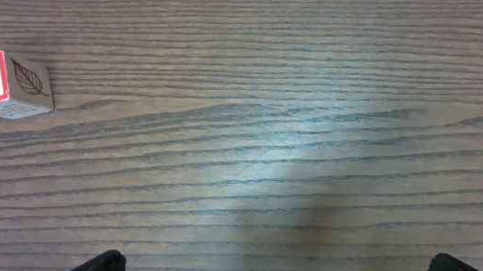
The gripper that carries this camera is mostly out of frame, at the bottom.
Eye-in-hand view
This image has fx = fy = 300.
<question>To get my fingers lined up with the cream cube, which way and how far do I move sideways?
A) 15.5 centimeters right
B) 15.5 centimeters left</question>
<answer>B) 15.5 centimeters left</answer>
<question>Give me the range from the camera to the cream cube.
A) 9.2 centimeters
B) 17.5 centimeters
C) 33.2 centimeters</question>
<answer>B) 17.5 centimeters</answer>
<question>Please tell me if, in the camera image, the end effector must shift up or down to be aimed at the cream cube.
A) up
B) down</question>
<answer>A) up</answer>
